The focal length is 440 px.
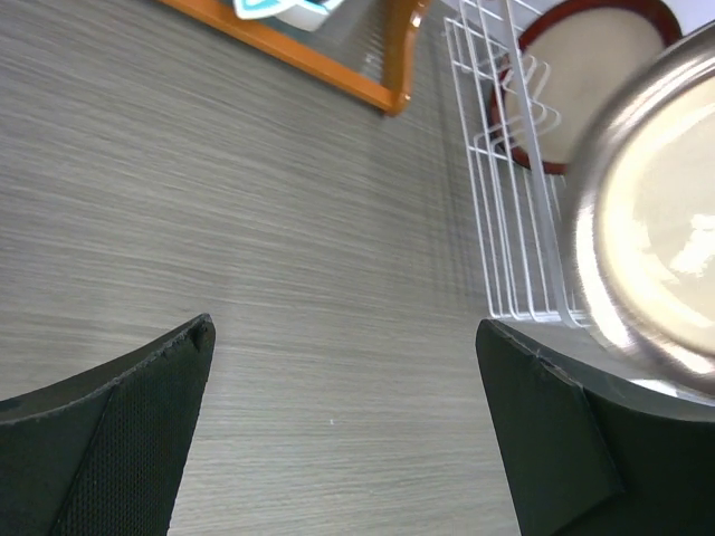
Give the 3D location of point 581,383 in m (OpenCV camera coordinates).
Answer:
(0.045, 0.023, 0.087)

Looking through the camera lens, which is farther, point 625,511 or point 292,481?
point 292,481

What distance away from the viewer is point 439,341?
43.9 cm

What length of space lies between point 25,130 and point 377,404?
32.7cm

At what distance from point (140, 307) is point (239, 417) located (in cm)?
10.3

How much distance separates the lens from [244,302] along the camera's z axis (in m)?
0.335

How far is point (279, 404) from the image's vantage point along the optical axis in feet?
1.093

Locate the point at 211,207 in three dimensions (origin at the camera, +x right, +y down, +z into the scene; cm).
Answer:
(-11.3, -4.9, 33.7)

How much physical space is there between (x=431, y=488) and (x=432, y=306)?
0.554ft

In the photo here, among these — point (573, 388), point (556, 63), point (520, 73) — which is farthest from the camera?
point (556, 63)

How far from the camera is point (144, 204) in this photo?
309mm

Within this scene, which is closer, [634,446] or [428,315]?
[634,446]

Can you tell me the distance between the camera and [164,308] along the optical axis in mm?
302

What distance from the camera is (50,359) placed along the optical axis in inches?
10.26

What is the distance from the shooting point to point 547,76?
20.33 inches

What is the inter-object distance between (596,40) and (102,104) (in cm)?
49.6

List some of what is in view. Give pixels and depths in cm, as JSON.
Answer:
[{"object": "rack", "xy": [503, 223], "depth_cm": 53.8}]

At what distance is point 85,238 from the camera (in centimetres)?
28.4
